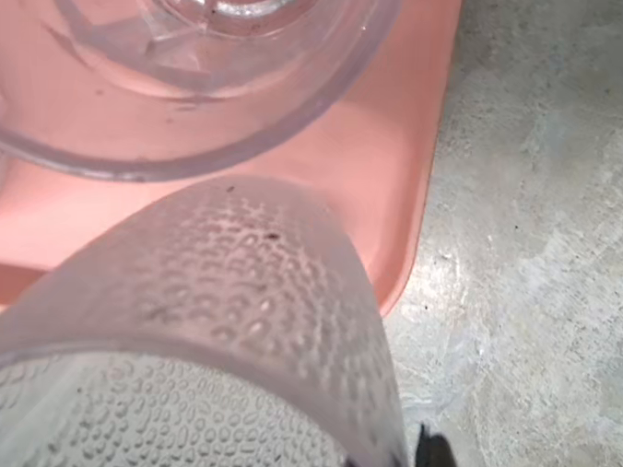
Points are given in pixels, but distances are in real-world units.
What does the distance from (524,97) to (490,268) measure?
5.2 cm

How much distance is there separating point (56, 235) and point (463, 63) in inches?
5.14

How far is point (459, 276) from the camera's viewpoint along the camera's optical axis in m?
0.200

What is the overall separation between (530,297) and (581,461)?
0.060 metres

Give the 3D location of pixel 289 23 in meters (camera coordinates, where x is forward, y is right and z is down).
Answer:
(0.172, -0.006, -0.056)

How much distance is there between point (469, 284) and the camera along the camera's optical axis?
0.659 feet

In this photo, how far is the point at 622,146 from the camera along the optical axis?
18.3cm

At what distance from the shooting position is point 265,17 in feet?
0.568

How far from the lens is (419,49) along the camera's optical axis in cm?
17.4

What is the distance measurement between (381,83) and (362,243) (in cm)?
4.6

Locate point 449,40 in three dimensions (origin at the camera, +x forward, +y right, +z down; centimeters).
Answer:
(17.0, 4.0, -5.2)

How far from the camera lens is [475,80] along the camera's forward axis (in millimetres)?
179

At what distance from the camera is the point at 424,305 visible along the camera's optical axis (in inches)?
8.04

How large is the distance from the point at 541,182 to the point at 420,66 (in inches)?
2.06

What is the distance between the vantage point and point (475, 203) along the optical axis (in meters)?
0.192

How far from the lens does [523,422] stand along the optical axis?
216 millimetres

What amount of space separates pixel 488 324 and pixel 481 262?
0.066 feet

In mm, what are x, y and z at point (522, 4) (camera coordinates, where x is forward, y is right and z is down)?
(171, 63, -63)
